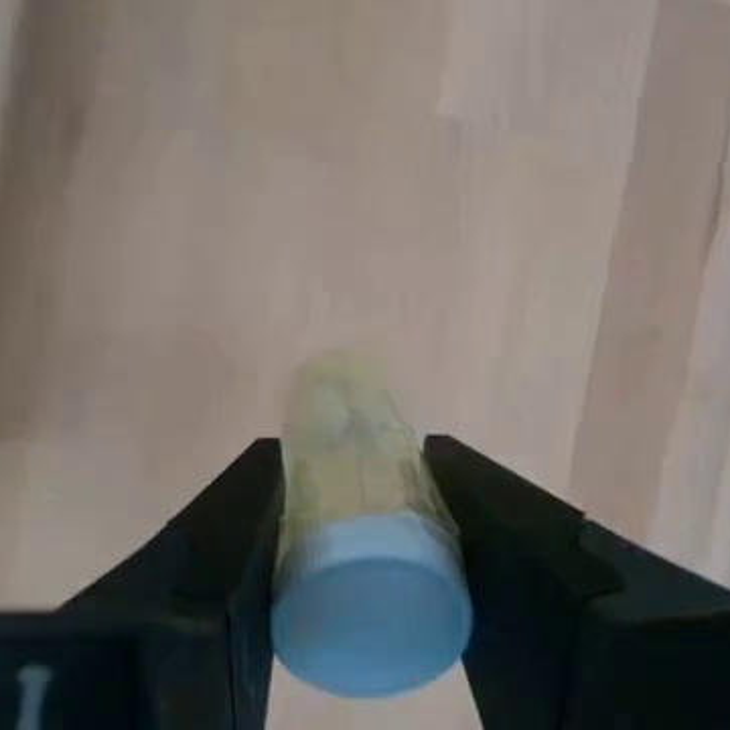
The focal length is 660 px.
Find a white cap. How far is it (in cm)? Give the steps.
Location: (374, 597)
Edges: (271, 626), (465, 589)
Span in the image = √((465 − 271)² + (626 − 589)²) = 197 px
True span ≈ 2.4 cm
Distance from the camera = focal length × true span / span in the image = 660 × 2.4 / 197 = 8.0 cm
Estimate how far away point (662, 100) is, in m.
0.30
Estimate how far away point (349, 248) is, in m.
0.28
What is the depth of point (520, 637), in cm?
7.2
